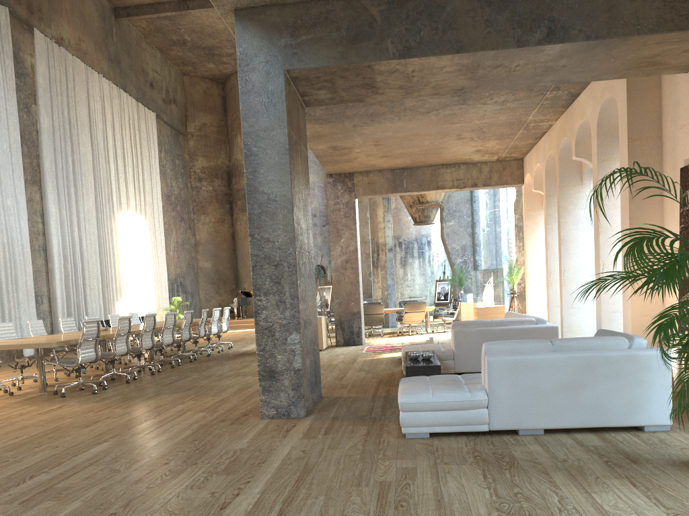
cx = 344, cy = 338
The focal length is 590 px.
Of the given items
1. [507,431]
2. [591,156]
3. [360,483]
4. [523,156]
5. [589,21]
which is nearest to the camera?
[360,483]

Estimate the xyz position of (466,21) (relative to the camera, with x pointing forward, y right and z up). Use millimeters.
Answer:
(5272, 1089, 2822)

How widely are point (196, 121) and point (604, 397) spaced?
26583 mm

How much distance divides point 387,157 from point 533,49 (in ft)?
21.8

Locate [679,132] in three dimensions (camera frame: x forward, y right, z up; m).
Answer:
(6.37, 3.62, 2.21)

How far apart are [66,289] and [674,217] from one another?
15240mm

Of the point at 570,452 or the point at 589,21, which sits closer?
the point at 570,452

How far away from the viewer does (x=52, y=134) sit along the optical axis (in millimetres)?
16344

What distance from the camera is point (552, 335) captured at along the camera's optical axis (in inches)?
302

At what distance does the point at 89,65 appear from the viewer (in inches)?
738

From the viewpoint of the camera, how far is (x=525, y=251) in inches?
510

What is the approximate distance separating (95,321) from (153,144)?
1689cm

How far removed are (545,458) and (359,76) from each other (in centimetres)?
397

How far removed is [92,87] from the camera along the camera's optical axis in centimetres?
1847

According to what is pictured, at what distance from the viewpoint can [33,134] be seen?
617 inches

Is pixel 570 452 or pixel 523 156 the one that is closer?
pixel 570 452

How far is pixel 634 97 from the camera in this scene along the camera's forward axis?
268 inches

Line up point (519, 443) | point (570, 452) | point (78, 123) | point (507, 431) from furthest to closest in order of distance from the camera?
point (78, 123) > point (507, 431) > point (519, 443) > point (570, 452)

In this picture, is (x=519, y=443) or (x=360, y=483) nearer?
(x=360, y=483)

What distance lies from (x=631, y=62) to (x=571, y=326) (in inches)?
201

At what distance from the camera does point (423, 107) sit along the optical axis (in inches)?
343

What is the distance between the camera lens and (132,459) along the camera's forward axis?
14.8ft

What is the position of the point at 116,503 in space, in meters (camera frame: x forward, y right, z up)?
(3.50, -1.35, -0.98)
